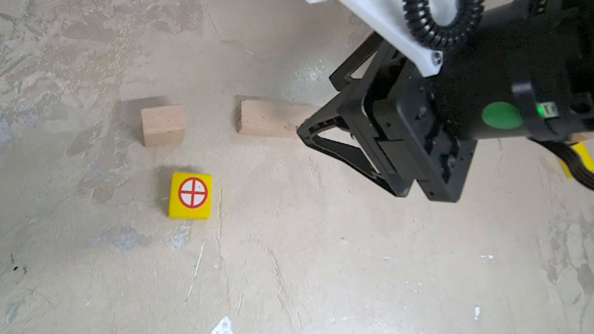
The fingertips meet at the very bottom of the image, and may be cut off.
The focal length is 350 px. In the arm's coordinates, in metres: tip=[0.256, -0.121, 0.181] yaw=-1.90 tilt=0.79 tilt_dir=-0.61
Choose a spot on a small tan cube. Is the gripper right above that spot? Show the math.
Small tan cube: pixel (163, 121)
Spot straight below the gripper: (200, 274)
Offset right in the image ≈ -0.033 m
Offset up in the image ≈ 0.099 m
Image right, in the arm's axes = (cos(yaw), sin(yaw)) = (cos(-1.90), sin(-1.90)) = (-0.323, -0.946)
Image up, in the arm's axes = (-sin(yaw), cos(yaw)) = (0.946, -0.323)
Move = offset right * image right + offset up * image up = -0.033 * (-0.323, -0.946) + 0.099 * (0.946, -0.323) = (0.104, -0.001) m
New position = tip + move = (0.256, -0.121) + (0.104, -0.001) = (0.360, -0.122) m
Length of the move = sqrt(0.104^2 + (-0.001)^2) = 0.104 m
Lined up (within 0.02 m)? 0.104 >= 0.02, so no
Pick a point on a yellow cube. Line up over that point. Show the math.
Yellow cube: pixel (190, 197)
Spot straight below the gripper: (200, 274)
Offset right in the image ≈ -0.011 m
Offset up in the image ≈ 0.050 m
Image right, in the arm's axes = (cos(yaw), sin(yaw)) = (cos(-1.90), sin(-1.90)) = (-0.323, -0.946)
Image up, in the arm's axes = (-sin(yaw), cos(yaw)) = (0.946, -0.323)
Move = offset right * image right + offset up * image up = -0.011 * (-0.323, -0.946) + 0.050 * (0.946, -0.323) = (0.051, -0.006) m
New position = tip + move = (0.256, -0.121) + (0.051, -0.006) = (0.307, -0.127) m
Length of the move = sqrt(0.051^2 + (-0.006)^2) = 0.051 m
Already lined up (within 0.02 m)? 0.051 >= 0.02, so no
